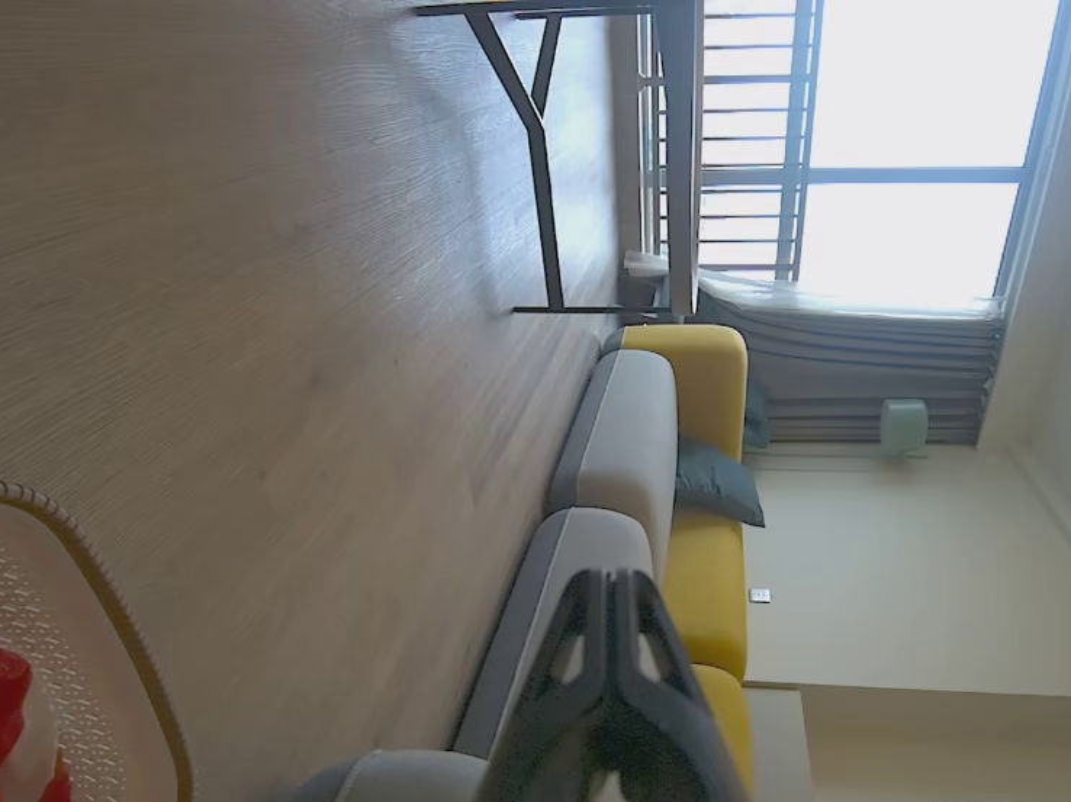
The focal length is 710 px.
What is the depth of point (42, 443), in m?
0.535
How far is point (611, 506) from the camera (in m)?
2.097
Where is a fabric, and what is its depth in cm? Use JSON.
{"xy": [840, 360], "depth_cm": 373.6}
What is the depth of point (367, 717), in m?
1.074
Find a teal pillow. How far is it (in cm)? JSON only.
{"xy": [717, 488], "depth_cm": 289.7}
